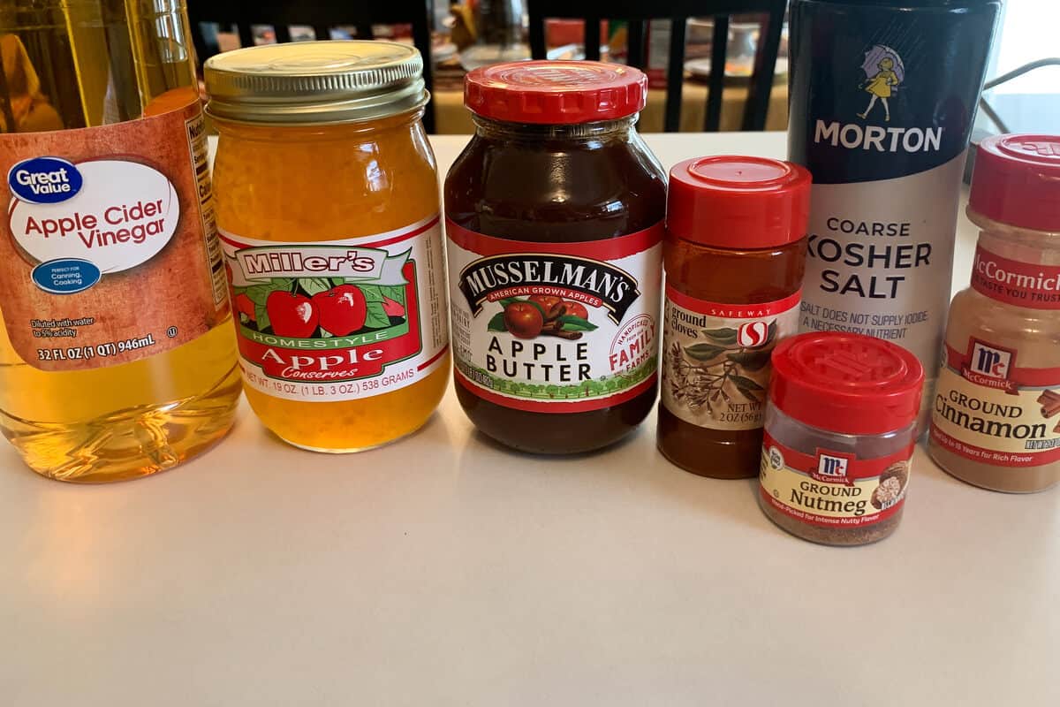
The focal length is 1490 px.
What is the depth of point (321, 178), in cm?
50.8
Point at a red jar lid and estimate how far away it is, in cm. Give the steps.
Pixel: (556, 91)
Edge pixels: (465, 91), (647, 91)
Size in pixels = 647 - 465 = 182 px
True size ≈ 6.0 cm
Distance = focal length × true size / size in pixels = 1490 × 6.0 / 182 = 49.1 cm
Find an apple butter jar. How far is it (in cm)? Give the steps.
Pixel: (556, 255)
Edge pixels: (553, 62), (556, 452)
Size in pixels = √((556 - 553)² + (452 - 62)²) = 390 px
True size ≈ 13.4 cm
Distance = focal length × true size / size in pixels = 1490 × 13.4 / 390 = 51.2 cm
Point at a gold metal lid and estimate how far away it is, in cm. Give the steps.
Pixel: (314, 81)
Edge pixels: (206, 88), (422, 78)
Size in pixels = √((422 - 206)² + (88 - 78)²) = 216 px
True size ≈ 7.2 cm
Distance = focal length × true size / size in pixels = 1490 × 7.2 / 216 = 49.7 cm
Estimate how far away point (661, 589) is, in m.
0.488
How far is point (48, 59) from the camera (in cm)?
50.7
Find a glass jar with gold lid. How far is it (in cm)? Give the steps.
Pixel: (329, 239)
Edge pixels: (307, 44), (359, 448)
Size in pixels = √((359 - 307)² + (448 - 44)²) = 407 px
True size ≈ 14.1 cm
Distance = focal length × true size / size in pixels = 1490 × 14.1 / 407 = 51.6 cm
